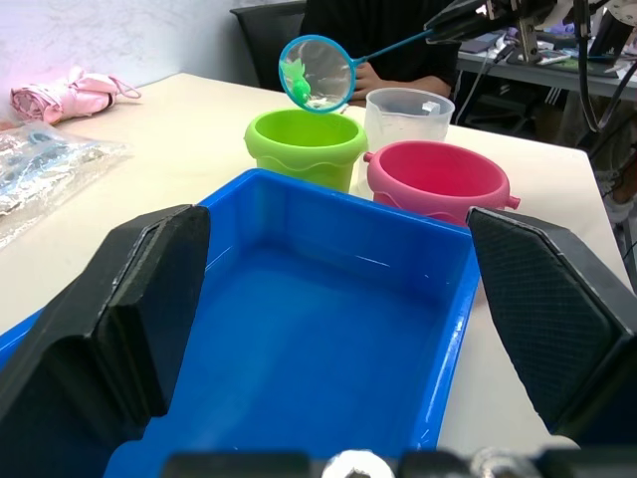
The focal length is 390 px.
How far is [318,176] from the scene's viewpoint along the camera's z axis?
0.364 m

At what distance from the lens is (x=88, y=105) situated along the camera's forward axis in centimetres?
60.4

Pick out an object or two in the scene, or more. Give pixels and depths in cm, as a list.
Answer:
- cup (408, 117): 40.3 cm

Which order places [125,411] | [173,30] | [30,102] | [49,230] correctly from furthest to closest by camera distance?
[173,30] → [30,102] → [49,230] → [125,411]

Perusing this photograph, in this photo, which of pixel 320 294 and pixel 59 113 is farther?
pixel 59 113

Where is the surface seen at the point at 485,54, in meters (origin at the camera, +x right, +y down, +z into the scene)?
(0.467, -0.507, 1.076)

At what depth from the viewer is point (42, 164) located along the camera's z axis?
431 mm

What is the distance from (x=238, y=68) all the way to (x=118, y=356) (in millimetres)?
990

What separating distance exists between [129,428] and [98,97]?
0.684 meters

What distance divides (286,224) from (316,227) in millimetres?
27

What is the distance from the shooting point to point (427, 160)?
374mm

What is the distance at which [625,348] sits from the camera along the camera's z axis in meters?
0.055

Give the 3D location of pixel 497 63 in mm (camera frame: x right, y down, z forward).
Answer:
(477, -460, 1026)

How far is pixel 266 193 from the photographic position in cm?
31.9

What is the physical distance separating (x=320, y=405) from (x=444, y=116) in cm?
31.4

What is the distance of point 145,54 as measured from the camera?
735 millimetres

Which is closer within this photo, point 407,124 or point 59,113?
point 407,124

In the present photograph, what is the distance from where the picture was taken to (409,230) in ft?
0.926
